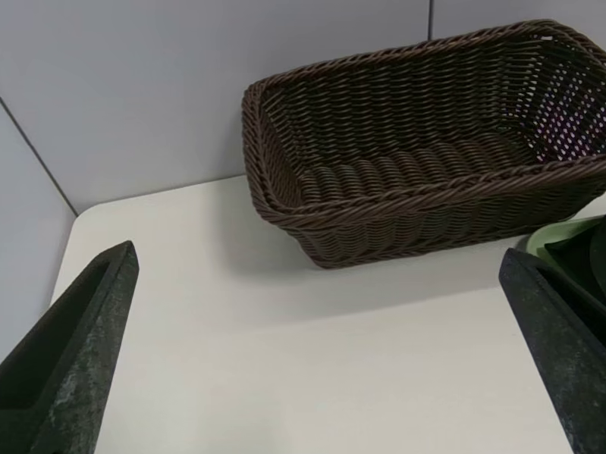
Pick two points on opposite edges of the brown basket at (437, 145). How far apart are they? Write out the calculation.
Real size ≈ 18.9 cm
Edge pixels: (437, 40), (478, 242)
Size in the image = √((478 - 437)² + (242 - 40)²) = 206 px
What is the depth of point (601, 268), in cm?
34.6
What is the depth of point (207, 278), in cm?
45.4
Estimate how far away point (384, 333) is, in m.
0.383
